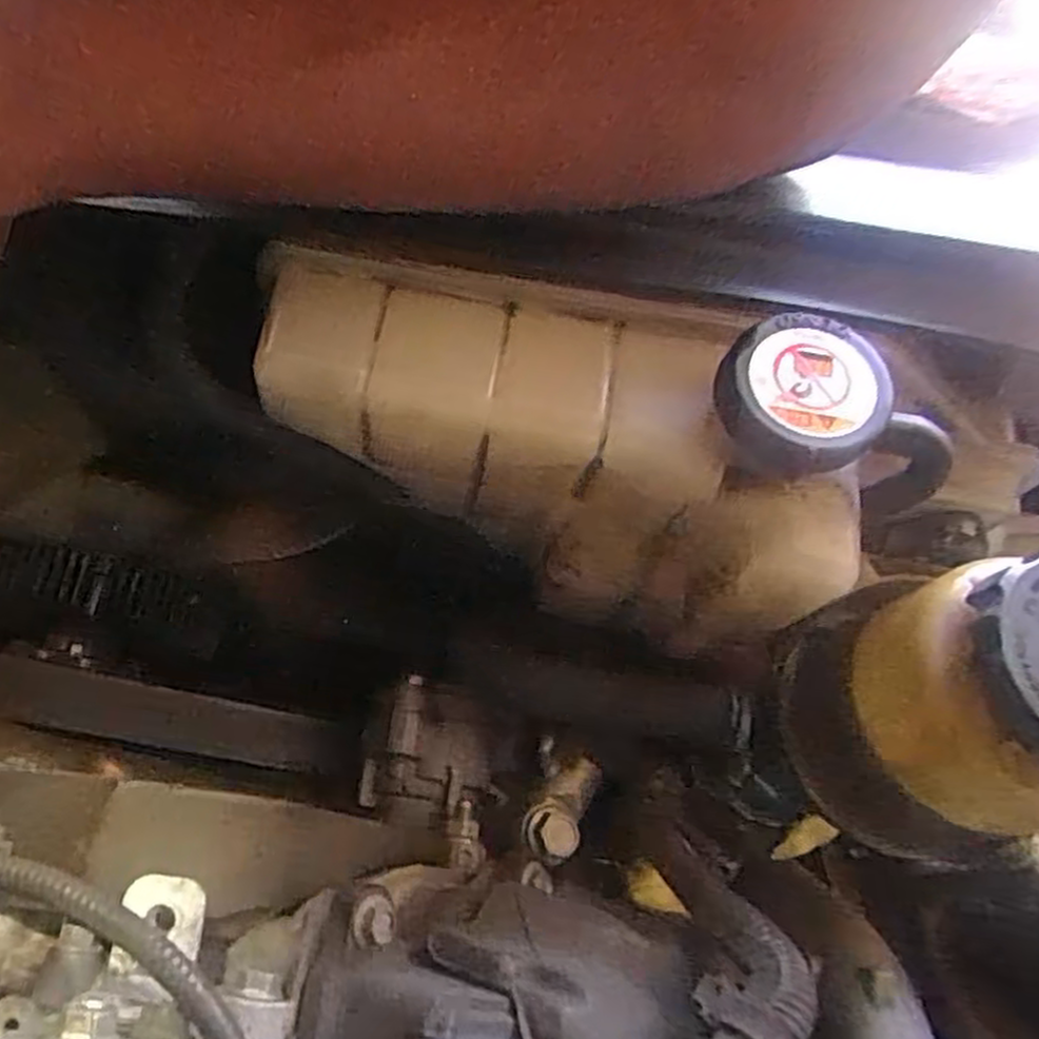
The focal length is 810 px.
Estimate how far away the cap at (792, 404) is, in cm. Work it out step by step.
Endpoints: (713, 393), (893, 393)
Physical size ≈ 5.5 cm
Apparent size = 893 - 713 = 180 px
Depth = focal length · physical size / apparent size = 810 · 5.5 / 180 = 24.8 cm
